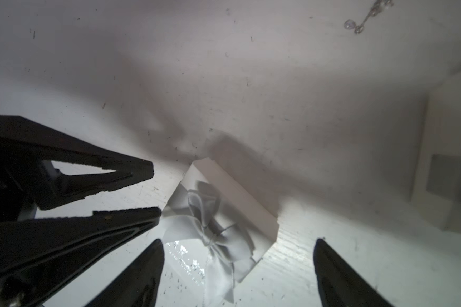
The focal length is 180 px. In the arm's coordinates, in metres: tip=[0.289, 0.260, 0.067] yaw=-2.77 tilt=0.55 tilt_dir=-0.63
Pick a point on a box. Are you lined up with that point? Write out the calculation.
Box: pixel (219, 210)
Going straight down, the gripper lands at: (249, 231)
Offset right in the image: about -0.020 m
Offset up in the image: about 0.011 m
Image right, in the arm's axes = (cos(yaw), sin(yaw)) = (cos(-2.77), sin(-2.77)) = (-0.932, -0.363)
Image up, in the arm's axes = (-sin(yaw), cos(yaw)) = (0.363, -0.932)
Move = offset right * image right + offset up * image up = -0.020 * (-0.932, -0.363) + 0.011 * (0.363, -0.932) = (0.023, -0.003) m
New position = tip + move = (0.289, 0.260) + (0.023, -0.003) = (0.312, 0.257) m
Length of the move = sqrt(0.023^2 + (-0.003)^2) = 0.023 m
Lined up (within 0.02 m)? 0.023 >= 0.02, so no
